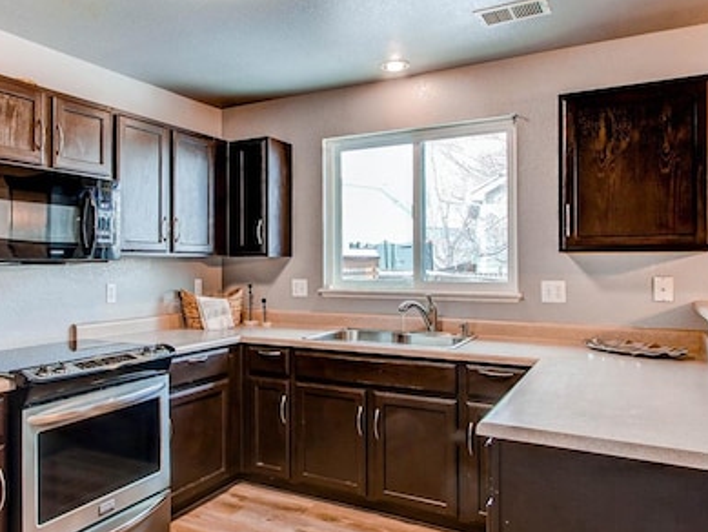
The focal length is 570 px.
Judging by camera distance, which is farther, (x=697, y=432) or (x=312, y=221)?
(x=312, y=221)

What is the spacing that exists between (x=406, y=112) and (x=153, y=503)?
2.58 metres

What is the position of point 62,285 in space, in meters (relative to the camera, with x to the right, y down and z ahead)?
(-1.57, 0.10, 2.95)

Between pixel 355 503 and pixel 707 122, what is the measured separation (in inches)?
95.9

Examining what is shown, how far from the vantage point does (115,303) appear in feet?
10.8

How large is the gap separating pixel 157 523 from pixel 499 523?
172cm

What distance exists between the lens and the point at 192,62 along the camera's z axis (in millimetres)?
3133

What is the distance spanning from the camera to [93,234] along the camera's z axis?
8.80 feet

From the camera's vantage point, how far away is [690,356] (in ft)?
9.25

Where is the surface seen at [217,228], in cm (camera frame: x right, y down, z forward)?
(-91, -25, 372)

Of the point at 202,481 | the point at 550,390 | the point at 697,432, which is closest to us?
the point at 697,432

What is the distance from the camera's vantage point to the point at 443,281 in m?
3.55

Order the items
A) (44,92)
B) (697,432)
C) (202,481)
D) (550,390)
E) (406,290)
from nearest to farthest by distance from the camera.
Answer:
(697,432) < (550,390) < (44,92) < (202,481) < (406,290)

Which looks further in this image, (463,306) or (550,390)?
(463,306)

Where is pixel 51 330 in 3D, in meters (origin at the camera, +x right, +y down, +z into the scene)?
(-1.59, 0.34, 2.88)

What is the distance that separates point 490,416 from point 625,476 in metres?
0.35

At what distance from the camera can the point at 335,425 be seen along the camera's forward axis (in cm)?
309

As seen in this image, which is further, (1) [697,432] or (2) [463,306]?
(2) [463,306]

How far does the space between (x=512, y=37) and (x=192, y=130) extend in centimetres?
207

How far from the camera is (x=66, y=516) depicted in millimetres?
2191

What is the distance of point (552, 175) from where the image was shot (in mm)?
3229

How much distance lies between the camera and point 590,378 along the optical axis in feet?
7.47

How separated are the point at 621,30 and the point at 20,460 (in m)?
3.27
